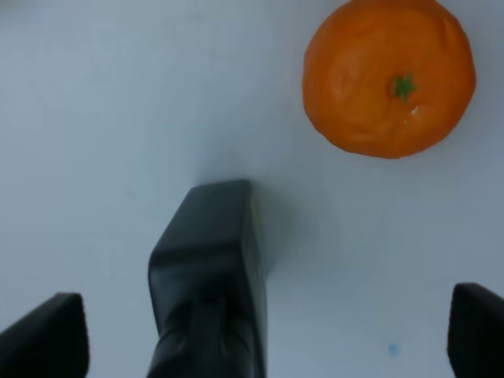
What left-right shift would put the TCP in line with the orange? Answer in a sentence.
The arm's lateral step to align the jaws with the orange is 51 mm right.
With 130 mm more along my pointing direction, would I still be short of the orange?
no
